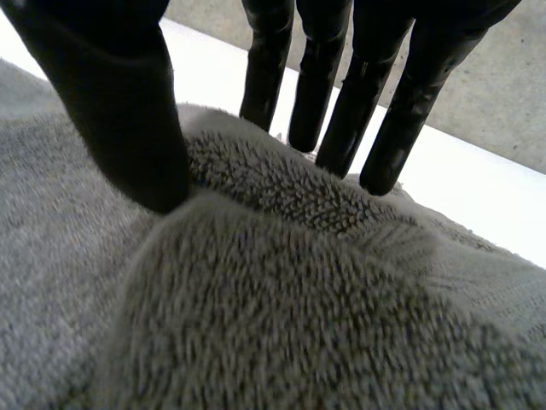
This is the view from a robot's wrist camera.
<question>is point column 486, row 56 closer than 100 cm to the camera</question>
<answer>Yep</answer>
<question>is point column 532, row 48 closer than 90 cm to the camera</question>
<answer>Yep</answer>
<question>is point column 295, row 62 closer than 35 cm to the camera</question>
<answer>Nope</answer>
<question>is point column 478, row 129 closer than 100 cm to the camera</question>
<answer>Yep</answer>
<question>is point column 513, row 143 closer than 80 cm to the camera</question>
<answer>Yep</answer>
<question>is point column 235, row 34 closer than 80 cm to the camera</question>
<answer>Yep</answer>
